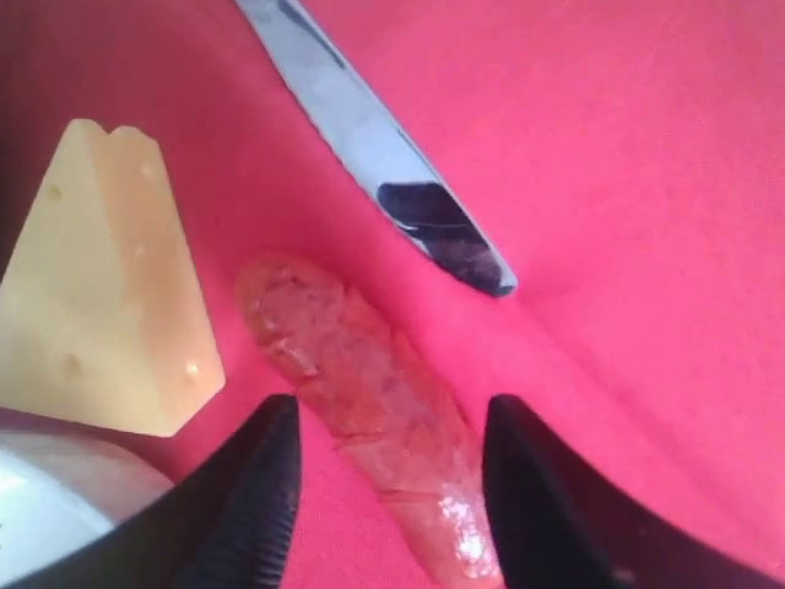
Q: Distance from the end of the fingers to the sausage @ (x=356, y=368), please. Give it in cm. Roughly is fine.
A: 2
